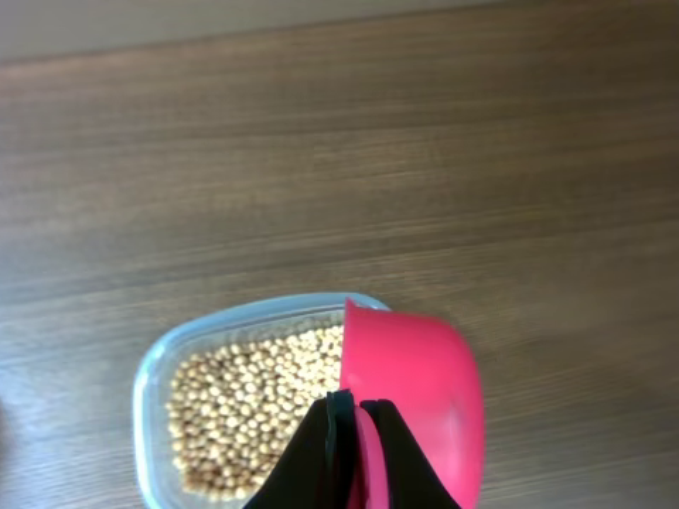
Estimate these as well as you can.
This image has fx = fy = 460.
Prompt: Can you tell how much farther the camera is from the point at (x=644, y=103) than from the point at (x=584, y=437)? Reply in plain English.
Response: Along the optical axis, the point at (x=644, y=103) lies beyond the point at (x=584, y=437) by 0.11m.

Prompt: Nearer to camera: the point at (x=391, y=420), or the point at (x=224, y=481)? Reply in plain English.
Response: The nearer to the camera, of the point at (x=391, y=420) and the point at (x=224, y=481), is the point at (x=391, y=420).

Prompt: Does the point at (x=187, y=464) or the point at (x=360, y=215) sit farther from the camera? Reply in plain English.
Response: As for the point at (x=187, y=464) and the point at (x=360, y=215), the farther away is the point at (x=360, y=215).

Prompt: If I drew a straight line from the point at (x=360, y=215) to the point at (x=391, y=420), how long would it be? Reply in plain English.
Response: The distance of the point at (x=360, y=215) from the point at (x=391, y=420) is about 0.31m.

